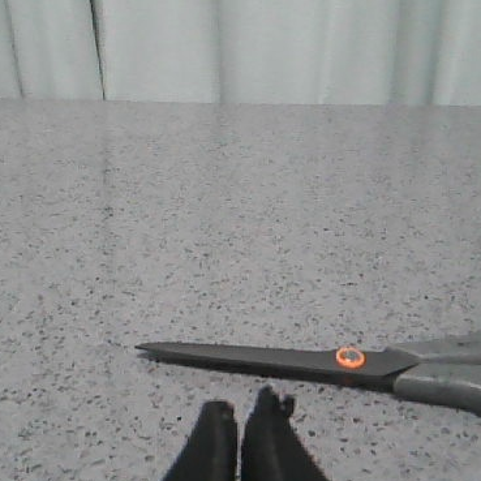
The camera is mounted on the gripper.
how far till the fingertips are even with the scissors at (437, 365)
To be level with the scissors at (437, 365), the gripper must still advance 11.0 centimetres.
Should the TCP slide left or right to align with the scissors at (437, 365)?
The lateral correction needed for the scissors at (437, 365) is to the right.
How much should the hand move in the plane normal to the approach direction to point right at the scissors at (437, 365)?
In the gripper's own frame, pointing the fingers straight at the scissors at (437, 365) calls for a shift of 7.3 centimetres to the right and 4.6 centimetres down.
